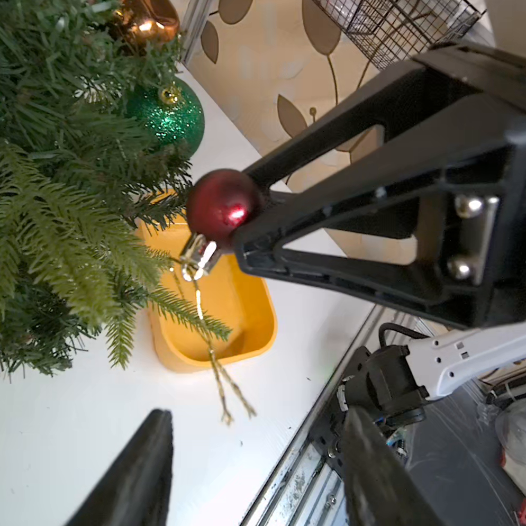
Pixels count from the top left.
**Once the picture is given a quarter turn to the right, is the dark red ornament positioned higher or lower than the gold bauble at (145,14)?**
lower

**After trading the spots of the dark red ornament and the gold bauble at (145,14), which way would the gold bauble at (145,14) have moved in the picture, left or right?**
right

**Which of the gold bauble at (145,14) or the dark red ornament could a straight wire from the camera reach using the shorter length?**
the dark red ornament

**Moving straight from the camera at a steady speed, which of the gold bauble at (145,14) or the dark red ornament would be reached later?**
the gold bauble

